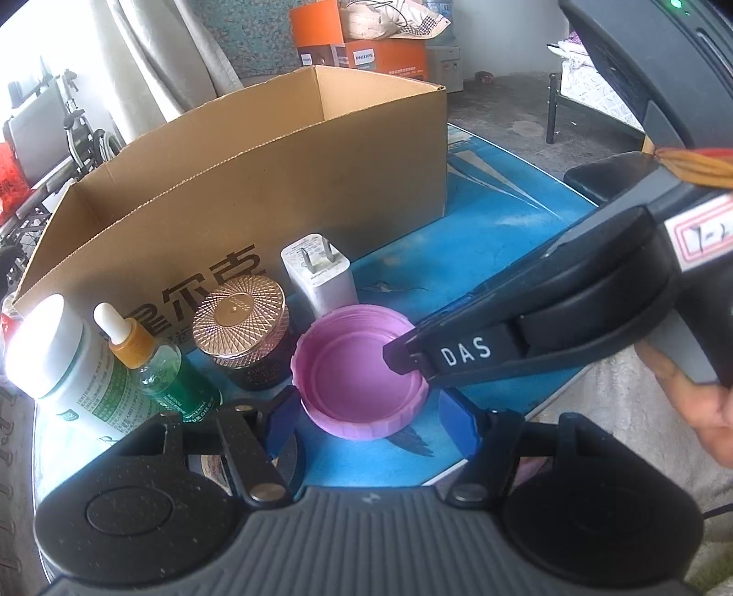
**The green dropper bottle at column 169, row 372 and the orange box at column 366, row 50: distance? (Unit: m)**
1.423

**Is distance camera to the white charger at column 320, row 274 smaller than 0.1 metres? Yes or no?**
No.

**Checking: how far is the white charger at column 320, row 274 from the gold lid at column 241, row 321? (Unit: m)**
0.049

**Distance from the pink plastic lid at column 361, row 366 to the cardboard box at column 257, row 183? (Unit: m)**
0.109

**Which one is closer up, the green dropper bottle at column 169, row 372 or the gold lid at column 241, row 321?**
green dropper bottle

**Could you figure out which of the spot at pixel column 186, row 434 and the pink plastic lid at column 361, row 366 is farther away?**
pink plastic lid at column 361, row 366

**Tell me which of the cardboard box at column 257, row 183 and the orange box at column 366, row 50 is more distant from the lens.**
orange box

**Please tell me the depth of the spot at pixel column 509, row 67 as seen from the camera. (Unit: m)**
2.187

